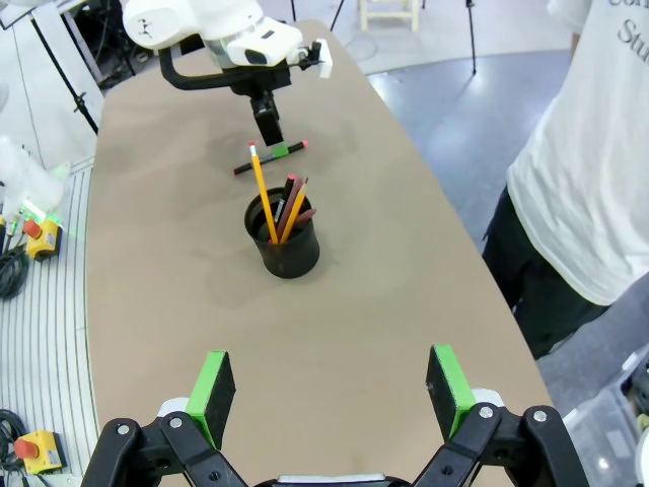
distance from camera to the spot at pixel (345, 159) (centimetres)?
59.5cm
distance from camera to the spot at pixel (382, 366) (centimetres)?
43.8cm
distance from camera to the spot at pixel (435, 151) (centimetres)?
183.9cm
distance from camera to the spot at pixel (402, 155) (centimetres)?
59.0cm
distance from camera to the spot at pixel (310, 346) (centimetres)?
45.7cm
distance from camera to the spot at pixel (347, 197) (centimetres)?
55.9cm
